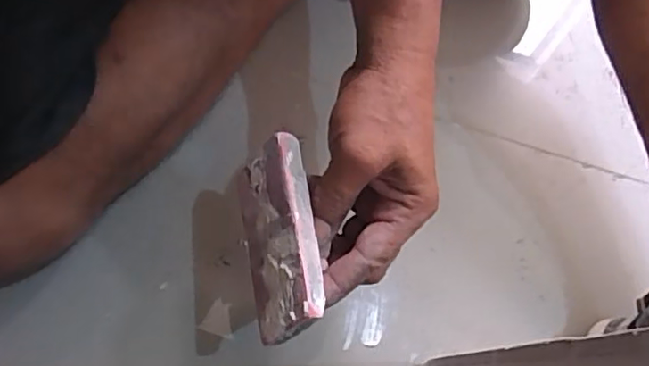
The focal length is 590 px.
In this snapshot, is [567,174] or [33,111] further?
[567,174]

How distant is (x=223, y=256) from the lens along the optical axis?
480 millimetres

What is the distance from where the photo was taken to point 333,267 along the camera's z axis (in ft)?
1.155

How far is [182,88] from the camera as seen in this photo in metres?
0.441

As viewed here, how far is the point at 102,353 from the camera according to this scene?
1.486ft

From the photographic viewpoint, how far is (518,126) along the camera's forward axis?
1.750 ft

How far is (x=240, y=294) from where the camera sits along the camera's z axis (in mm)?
473

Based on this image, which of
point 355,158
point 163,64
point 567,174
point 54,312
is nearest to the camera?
point 355,158

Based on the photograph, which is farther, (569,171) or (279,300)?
(569,171)

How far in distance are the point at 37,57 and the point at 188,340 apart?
0.762 ft

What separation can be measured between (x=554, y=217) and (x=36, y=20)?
42.6 centimetres

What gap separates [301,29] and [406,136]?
248 mm

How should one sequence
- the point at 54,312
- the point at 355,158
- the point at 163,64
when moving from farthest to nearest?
the point at 54,312 > the point at 163,64 > the point at 355,158

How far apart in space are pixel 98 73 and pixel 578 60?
1.384 ft

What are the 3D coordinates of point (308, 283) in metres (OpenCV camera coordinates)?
(-0.009, 0.055, 0.324)

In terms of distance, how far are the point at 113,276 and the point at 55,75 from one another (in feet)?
0.562

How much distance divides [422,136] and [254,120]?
0.718 feet

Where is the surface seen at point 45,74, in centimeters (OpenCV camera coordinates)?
(-18.2, -7.1, 38.4)

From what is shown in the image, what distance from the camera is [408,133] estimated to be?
337 mm

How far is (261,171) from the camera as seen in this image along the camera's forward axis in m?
0.379

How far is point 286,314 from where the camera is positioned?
13.01 inches

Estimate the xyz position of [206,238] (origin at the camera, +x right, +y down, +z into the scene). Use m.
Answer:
(-0.097, 0.046, 0.483)

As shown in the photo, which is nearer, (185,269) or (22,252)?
(22,252)
